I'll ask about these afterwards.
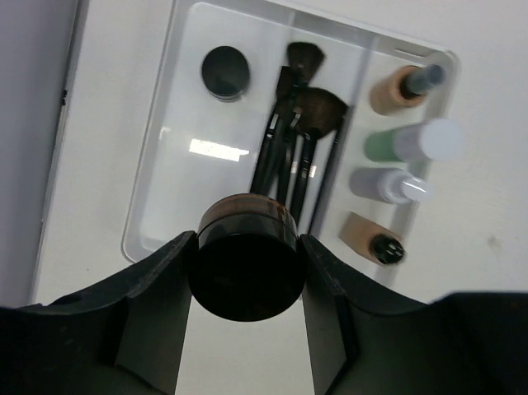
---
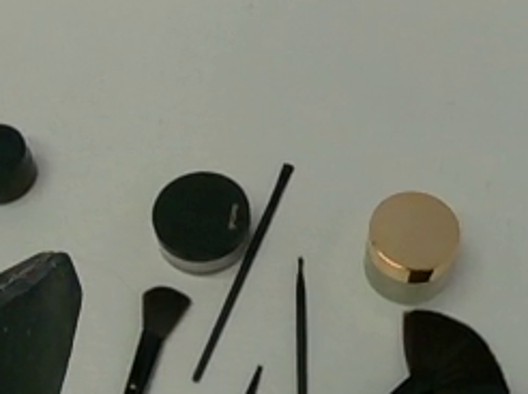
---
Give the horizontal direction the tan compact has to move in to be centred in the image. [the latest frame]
Left.
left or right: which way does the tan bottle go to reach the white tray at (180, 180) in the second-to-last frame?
Left.
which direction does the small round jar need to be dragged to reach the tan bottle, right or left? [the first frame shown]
Right.
